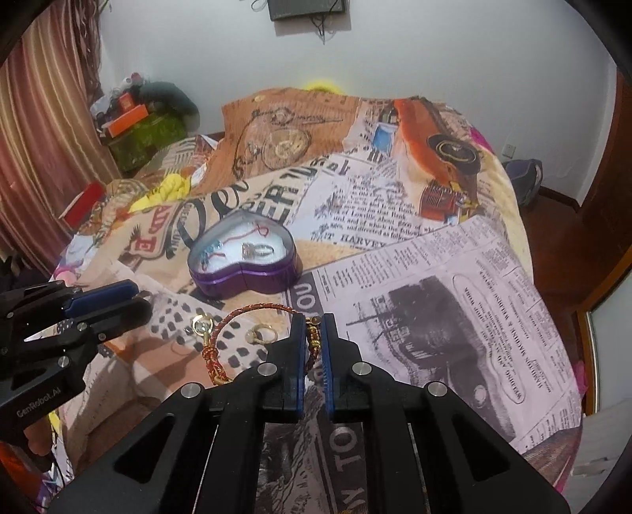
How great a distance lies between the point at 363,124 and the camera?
20.13 inches

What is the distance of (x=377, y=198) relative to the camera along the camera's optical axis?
288 millimetres

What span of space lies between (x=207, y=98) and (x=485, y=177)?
1649mm

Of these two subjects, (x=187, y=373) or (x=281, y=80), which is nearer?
(x=187, y=373)

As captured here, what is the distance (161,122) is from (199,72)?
1.381ft

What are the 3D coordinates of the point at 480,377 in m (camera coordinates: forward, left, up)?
(0.131, -0.126, -0.085)

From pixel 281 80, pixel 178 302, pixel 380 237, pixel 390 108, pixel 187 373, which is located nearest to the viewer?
pixel 187 373

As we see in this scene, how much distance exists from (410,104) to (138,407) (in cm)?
85.3

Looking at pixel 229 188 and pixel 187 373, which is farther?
pixel 229 188

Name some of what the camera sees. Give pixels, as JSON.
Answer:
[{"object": "stone-set ring", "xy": [255, 250]}]

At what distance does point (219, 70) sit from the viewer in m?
1.11

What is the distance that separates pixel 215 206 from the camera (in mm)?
346

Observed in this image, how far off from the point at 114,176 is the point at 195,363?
1910mm

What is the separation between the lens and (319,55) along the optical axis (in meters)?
0.97

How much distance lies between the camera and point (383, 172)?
38.2 cm

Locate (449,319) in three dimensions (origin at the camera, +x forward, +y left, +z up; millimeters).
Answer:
(171, -115, -48)

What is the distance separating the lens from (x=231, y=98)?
126.6 cm

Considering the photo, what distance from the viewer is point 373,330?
7.08 inches
